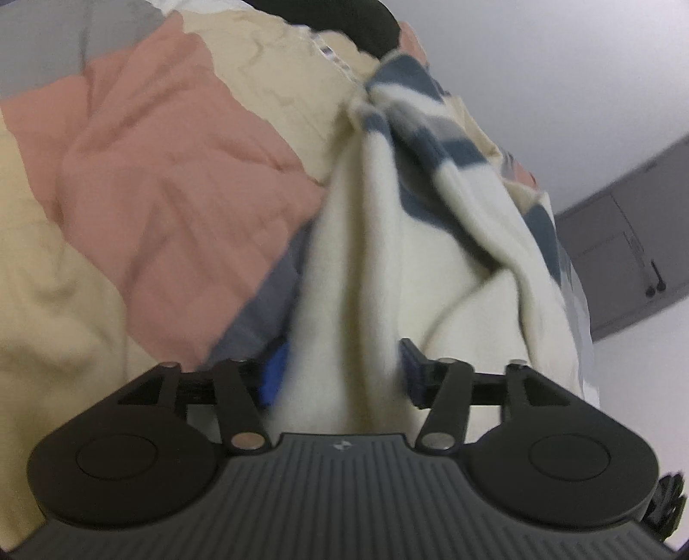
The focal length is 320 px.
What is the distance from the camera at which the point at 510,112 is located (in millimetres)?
1371

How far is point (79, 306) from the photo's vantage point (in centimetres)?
9.2

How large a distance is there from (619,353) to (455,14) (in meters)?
1.649

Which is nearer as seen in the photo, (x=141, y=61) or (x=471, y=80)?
(x=141, y=61)

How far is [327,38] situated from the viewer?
1.239 ft

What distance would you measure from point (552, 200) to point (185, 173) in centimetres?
203.4

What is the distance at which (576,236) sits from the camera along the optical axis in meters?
1.515

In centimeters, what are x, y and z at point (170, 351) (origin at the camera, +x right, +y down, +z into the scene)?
(-7.9, 3.3, 12.7)

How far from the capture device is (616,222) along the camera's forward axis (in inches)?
51.60

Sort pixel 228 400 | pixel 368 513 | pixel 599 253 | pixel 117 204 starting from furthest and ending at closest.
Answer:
pixel 599 253 > pixel 117 204 > pixel 228 400 > pixel 368 513

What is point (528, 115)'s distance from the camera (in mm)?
1349

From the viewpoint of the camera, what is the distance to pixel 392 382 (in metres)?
0.143

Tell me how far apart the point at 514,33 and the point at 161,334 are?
1.704 m

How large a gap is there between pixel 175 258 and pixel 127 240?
27 mm

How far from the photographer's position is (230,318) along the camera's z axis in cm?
15.6

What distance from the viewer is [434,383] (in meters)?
0.110

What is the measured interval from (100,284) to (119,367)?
1.32 inches

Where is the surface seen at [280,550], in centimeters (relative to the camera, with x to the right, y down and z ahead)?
(-1.0, 4.1, 3.5)

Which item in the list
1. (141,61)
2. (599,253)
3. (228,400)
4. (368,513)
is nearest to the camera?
(368,513)

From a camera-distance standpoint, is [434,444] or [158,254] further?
[158,254]

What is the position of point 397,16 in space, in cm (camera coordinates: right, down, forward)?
(23.1, -121.9, 116.1)

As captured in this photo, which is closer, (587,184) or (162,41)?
(162,41)

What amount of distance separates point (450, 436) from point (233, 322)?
12.3 cm
